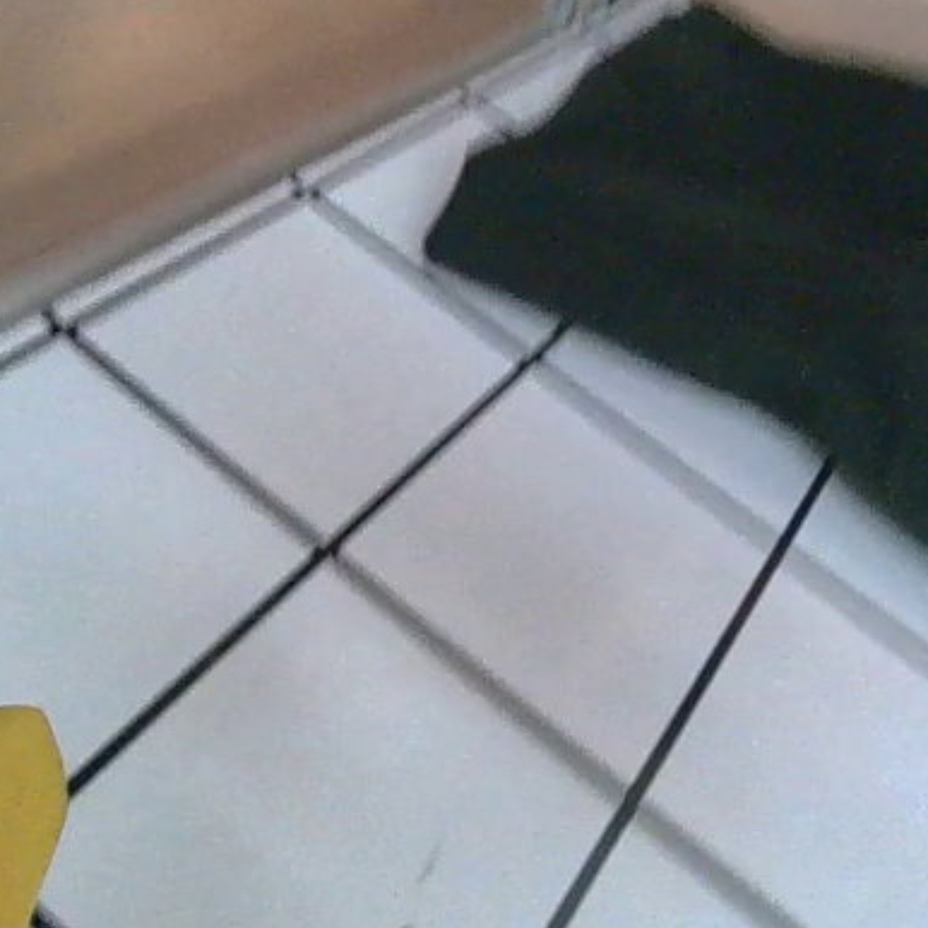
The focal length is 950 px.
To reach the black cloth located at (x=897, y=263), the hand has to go right.
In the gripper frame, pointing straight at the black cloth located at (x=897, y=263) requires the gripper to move down.
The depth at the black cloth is 33 centimetres.
